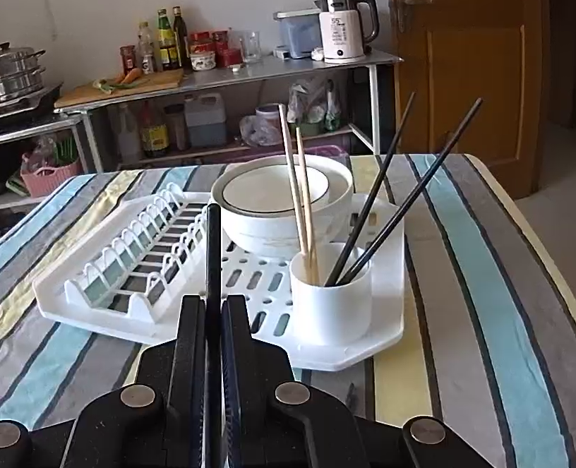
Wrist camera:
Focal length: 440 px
**Question:** How far from the camera would you say the surface at 236,342 is in metres? Roughly is fine.
**Answer:** That's 0.10 meters.

**Question:** 3 meters: is the surface at 346,116 farther than that from the camera?
**Answer:** No

**Question:** What's the camera's distance to the surface at 82,344 in metres? Roughly is fine.
**Answer:** I'd say 0.38 meters.

**Question:** How far back from the surface at 183,198 is the surface at 450,42 along the optical axis in metres? Roughly is fine.
**Answer:** 0.88 meters more distance.

**Question:** From this vantage point, how far off is the surface at 512,376 in metres? Roughly is fine.
**Answer:** I'd estimate 0.31 meters.

